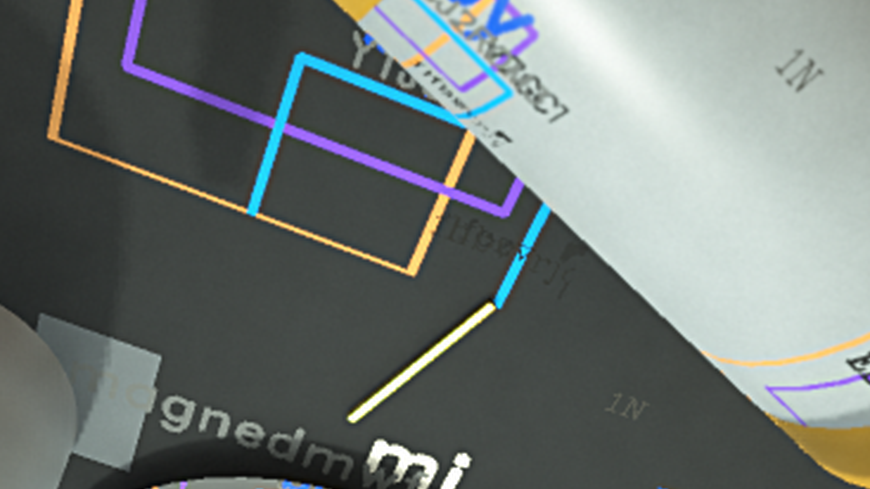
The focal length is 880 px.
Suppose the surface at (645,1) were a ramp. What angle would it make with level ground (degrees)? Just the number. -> 6
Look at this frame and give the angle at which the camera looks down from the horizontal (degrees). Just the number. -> 65
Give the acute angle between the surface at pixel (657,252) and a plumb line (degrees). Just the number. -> 46
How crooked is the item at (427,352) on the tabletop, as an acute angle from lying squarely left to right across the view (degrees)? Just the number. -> 44
